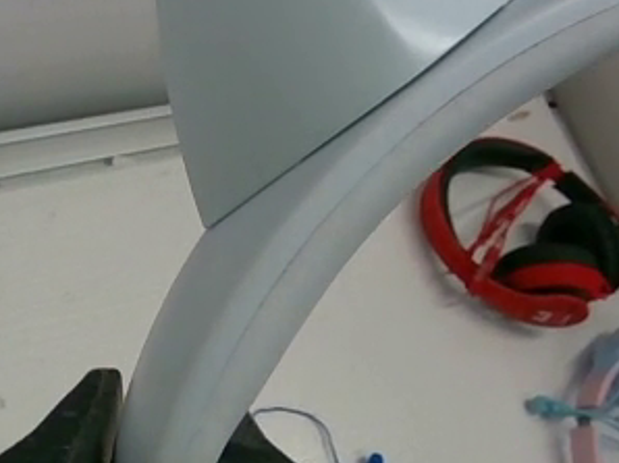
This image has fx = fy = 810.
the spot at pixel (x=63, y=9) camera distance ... 576 millimetres.
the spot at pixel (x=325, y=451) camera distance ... 626 millimetres.
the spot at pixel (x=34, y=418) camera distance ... 541 millimetres.
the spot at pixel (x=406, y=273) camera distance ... 734 millimetres.
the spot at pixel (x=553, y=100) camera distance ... 967 millimetres.
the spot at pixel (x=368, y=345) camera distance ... 685 millimetres.
